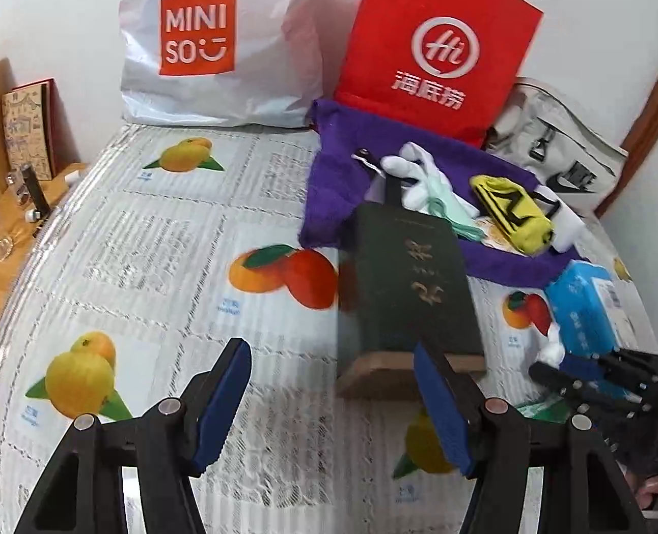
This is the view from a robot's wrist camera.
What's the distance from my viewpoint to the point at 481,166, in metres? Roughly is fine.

Roughly 0.40 m

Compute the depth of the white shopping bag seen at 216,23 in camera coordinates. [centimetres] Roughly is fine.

Roughly 21 cm

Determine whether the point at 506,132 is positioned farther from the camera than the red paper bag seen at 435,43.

Yes

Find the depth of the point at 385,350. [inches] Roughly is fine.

Roughly 6 in

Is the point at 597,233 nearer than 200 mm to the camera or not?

No

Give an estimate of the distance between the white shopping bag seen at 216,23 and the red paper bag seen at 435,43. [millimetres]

Roughly 249 mm

